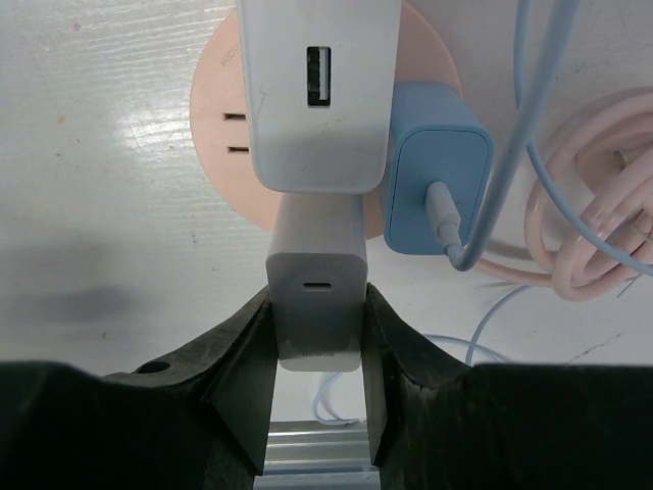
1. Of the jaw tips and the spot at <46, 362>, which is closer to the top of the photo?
the jaw tips
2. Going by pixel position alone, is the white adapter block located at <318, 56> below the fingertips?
no
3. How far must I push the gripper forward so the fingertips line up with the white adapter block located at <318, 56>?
0.7 centimeters
